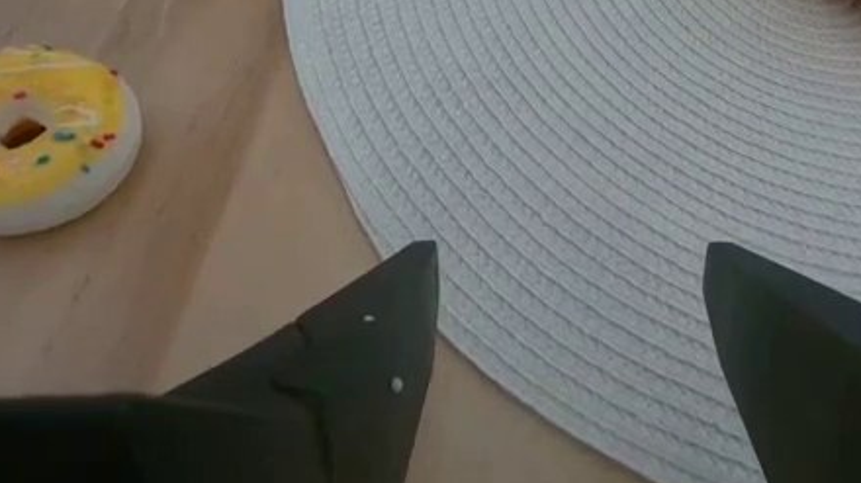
To line the gripper up with the small yellow sprinkled donut at (22, 124), it should move 12.6cm left and 1.3cm up.
The small yellow sprinkled donut at (22, 124) lies ahead of the gripper tips, along the gripper axis, by 4.4cm.
